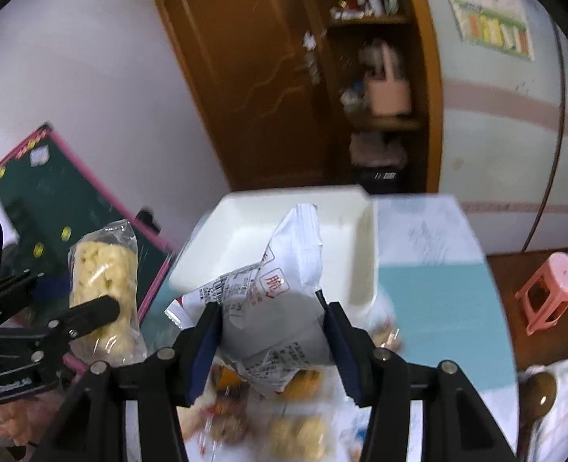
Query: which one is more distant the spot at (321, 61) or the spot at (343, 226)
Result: spot at (321, 61)
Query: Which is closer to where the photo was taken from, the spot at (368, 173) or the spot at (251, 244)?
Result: spot at (251, 244)
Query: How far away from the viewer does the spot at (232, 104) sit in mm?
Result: 1369
